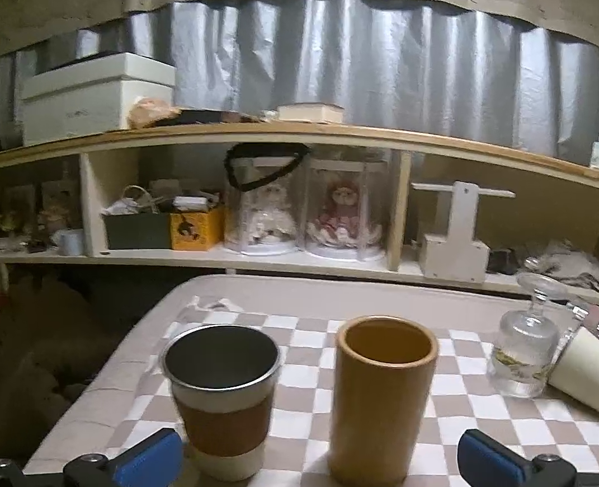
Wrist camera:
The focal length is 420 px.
Determine the distance from the spot at pixel <489, 243> to the spot at pixel <459, 361>. Use inches. Answer in JSON. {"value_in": 26.7}
In this image, is the spot at pixel <121, 32> over 60 inches away from the camera? Answer in JSON. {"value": false}
Distance of the spot at pixel <489, 243> from camera < 30 inches? Answer in JSON. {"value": false}
